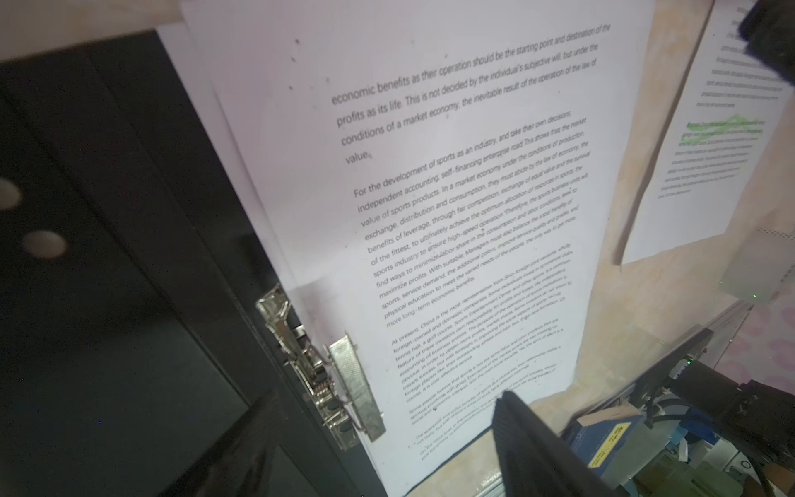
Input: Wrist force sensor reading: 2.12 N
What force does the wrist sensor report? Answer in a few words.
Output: 2.12 N
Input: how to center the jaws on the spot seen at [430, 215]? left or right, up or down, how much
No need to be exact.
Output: The offset is 2 cm right and 4 cm up.
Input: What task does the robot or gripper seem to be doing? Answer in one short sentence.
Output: It seems to be handling printed papers near a metal clip mechanism.
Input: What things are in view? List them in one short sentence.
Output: There are printed sheets of paper, a metal clip mechanism, a dark folder or board, a dark blue book-like item, black cables and dark gripper tips.
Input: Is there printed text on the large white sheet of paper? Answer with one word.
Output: Yes
